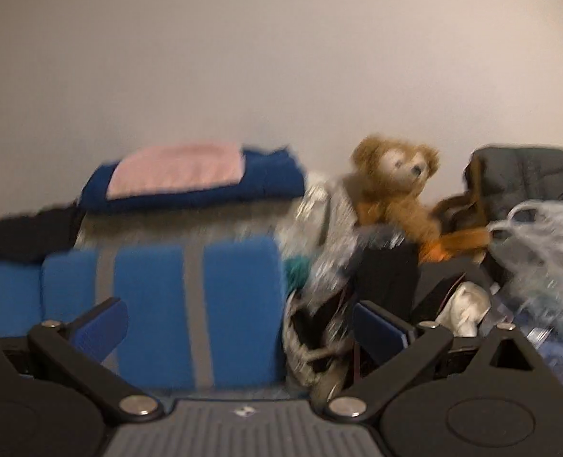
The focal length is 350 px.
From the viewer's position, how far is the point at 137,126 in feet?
3.09

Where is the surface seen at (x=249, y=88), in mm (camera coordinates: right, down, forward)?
(-87, -402, 967)

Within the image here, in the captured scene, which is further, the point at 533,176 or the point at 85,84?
the point at 85,84

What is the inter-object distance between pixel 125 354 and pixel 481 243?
85.5 cm

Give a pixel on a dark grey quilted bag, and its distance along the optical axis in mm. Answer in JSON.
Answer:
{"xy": [532, 181], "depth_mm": 763}

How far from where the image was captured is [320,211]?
0.86 m

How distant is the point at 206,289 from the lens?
0.72 metres

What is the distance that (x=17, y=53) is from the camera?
2.713ft

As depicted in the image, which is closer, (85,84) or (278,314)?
(278,314)

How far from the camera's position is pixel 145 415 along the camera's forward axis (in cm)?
5.2

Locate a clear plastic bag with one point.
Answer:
(556, 243)

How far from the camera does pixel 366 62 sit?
0.99m

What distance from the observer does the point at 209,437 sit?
4.9 centimetres

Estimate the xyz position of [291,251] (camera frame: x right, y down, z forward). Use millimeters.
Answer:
(24, 54, 856)

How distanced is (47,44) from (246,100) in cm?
68.7

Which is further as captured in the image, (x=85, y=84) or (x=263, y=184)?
(x=85, y=84)

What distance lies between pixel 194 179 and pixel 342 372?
510 millimetres

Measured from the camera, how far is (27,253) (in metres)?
0.72

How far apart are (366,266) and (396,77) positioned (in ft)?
2.19
